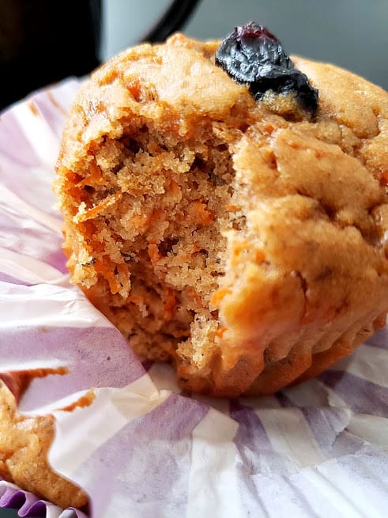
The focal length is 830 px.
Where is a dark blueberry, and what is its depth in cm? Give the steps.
Position in the image: (263, 65)
Opposite edges: (226, 38), (317, 103)
Size in the image = √((317 − 226)² + (103 − 38)²) = 112 px
Real size ≈ 1.7 cm
Depth = focal length × real size ÷ size in the image = 830 × 1.7 ÷ 112 = 12.6 cm
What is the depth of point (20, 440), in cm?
12.2
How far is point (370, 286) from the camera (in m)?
0.115
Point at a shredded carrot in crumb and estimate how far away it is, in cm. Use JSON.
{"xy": [99, 207], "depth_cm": 12.1}
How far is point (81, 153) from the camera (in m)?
0.119
